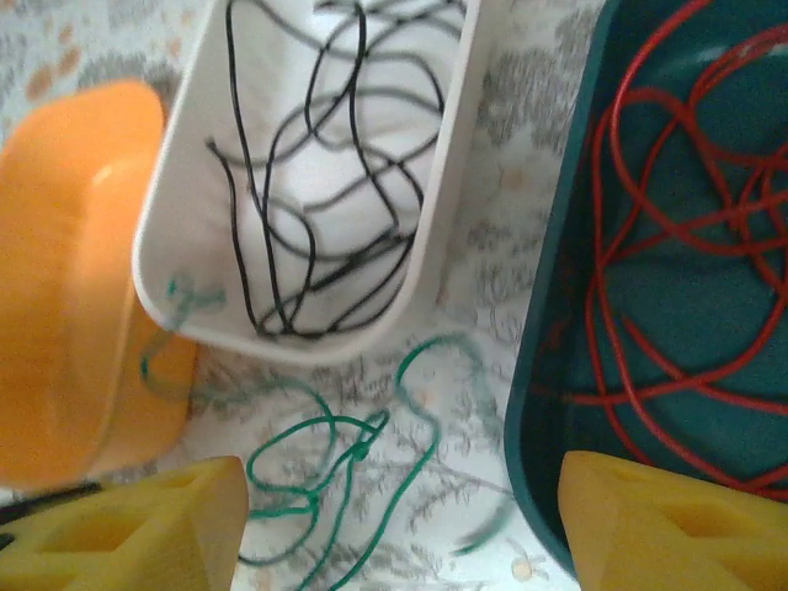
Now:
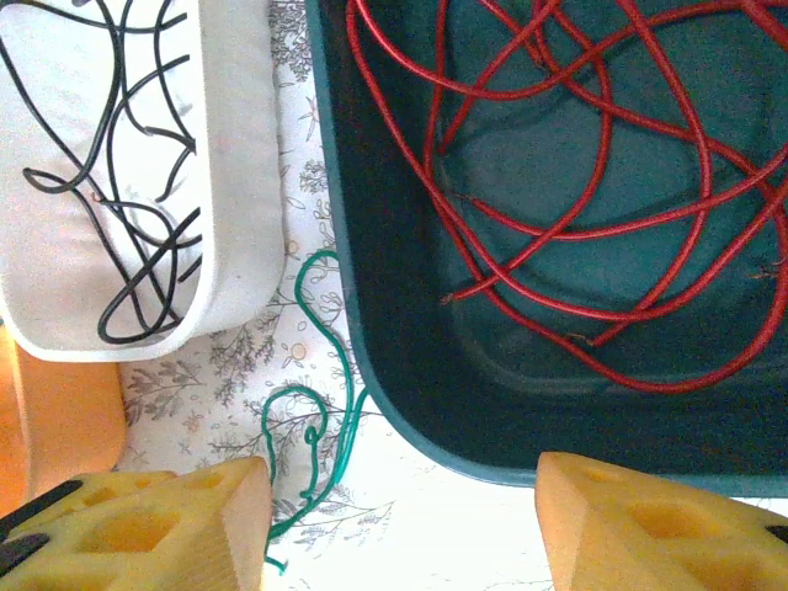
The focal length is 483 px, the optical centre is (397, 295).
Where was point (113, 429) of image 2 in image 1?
[173, 418]
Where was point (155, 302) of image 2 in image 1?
[266, 303]
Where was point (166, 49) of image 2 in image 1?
[361, 78]
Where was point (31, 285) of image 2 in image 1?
[167, 250]
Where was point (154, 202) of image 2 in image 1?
[302, 209]
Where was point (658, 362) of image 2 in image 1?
out of view
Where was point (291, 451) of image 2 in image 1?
[375, 497]
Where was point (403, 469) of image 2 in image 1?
[504, 552]
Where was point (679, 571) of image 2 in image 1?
on the gripper
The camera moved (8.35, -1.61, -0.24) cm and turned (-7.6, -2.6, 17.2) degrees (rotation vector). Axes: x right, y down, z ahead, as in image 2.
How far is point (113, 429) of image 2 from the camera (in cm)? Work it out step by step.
In image 1: (173, 418)
Lens distortion: small
Corrected for the turn = (173, 418) rotated by (7.6, 2.6, -17.2) degrees = (240, 405)
Shift in x = 240 - 113 = 127 px
Pixels from centre = 240 - 397 = -157 px
Depth = (focal length * move right - pixels from centre * move ahead) / shift = (483 * 8.35 - (-157) * (-0.24)) / 127 = (4033.05 - 37.68) / 127 = 3995.37 / 127 = 31.5 cm
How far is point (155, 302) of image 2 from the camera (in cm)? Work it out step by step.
In image 1: (266, 303)
Lens distortion: small
Corrected for the turn = (266, 303) rotated by (7.6, 2.6, -17.2) degrees = (287, 275)
Shift in x = 287 - 155 = 132 px
Pixels from centre = 287 - 397 = -110 px
Depth = (focal length * move right - pixels from centre * move ahead) / shift = (483 * 8.35 - (-110) * (-0.24)) / 132 = (4033.05 - 26.4) / 132 = 4006.65 / 132 = 30.4 cm
